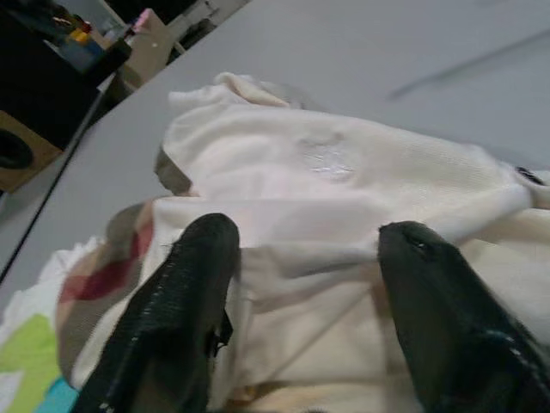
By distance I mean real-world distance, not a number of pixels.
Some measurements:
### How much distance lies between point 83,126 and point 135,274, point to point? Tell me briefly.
Looks like 788 mm.

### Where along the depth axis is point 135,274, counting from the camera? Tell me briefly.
Maybe 185 mm.

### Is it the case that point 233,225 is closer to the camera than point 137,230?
Yes

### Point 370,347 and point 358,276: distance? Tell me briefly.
Somewhere around 21 mm.

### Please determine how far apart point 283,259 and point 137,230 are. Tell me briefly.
~126 mm

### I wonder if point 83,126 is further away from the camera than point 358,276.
Yes

